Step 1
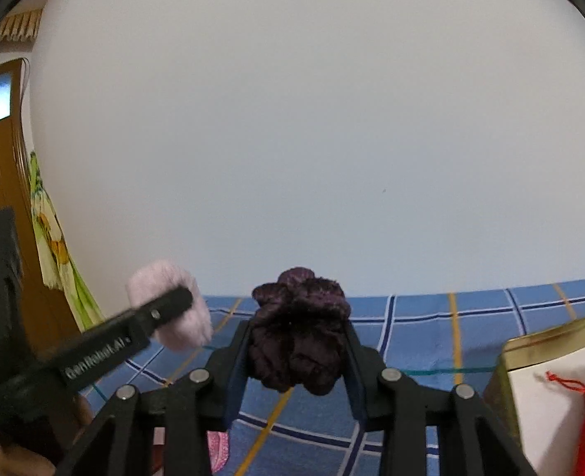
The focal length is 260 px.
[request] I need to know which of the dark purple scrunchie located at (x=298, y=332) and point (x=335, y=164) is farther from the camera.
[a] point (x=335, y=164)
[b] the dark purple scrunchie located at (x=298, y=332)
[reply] [a] point (x=335, y=164)
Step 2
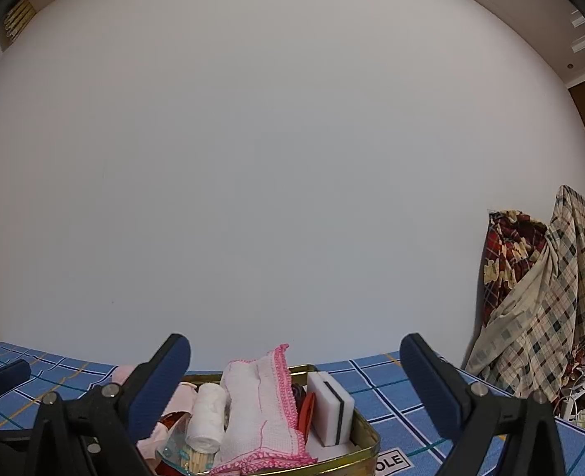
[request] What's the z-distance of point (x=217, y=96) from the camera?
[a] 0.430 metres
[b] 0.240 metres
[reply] [a] 0.430 metres
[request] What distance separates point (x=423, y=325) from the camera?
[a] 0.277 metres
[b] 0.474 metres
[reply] [b] 0.474 metres
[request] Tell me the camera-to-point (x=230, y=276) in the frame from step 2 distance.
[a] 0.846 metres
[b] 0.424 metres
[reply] [b] 0.424 metres
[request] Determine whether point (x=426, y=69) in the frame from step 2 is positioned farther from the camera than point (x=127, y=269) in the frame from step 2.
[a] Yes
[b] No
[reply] [a] Yes
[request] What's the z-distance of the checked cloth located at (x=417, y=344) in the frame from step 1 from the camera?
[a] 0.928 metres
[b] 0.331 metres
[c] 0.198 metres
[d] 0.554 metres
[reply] [c] 0.198 metres
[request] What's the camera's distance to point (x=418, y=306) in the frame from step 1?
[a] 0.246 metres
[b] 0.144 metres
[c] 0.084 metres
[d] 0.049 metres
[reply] [a] 0.246 metres
